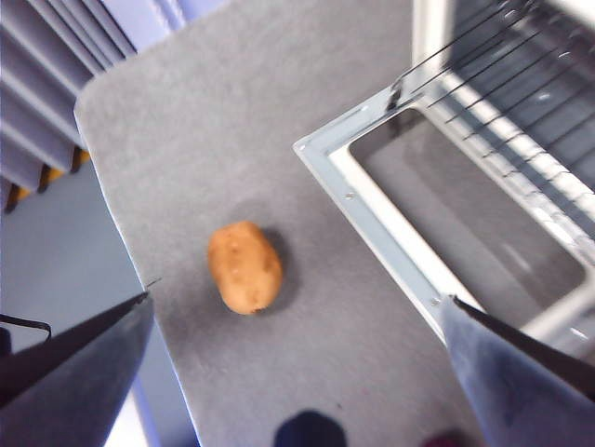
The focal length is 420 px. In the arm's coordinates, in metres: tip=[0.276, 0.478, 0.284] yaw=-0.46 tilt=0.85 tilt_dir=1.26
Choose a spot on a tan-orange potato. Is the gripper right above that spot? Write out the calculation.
Tan-orange potato: at (244, 266)
Spot straight below the gripper: (349, 387)
Gap right in the picture ≈ -0.088 m
Gap up in the picture ≈ 0.095 m
Picture right, in the arm's axes = (cos(yaw), sin(yaw)) = (cos(-0.46), sin(-0.46)) = (0.896, -0.444)
Picture up, in the arm's axes = (-sin(yaw), cos(yaw)) = (0.444, 0.896)
Move = gap right · picture right + gap up · picture up = -0.088 · (0.896, -0.444) + 0.095 · (0.444, 0.896) = (-0.037, 0.124) m
Target = tip + move = (0.276, 0.478) + (-0.037, 0.124) = (0.239, 0.602) m
Length of the move = √((-0.037)² + 0.124²) = 0.129 m
Lined up (within 0.02 m)? 0.129 ≥ 0.02, so no
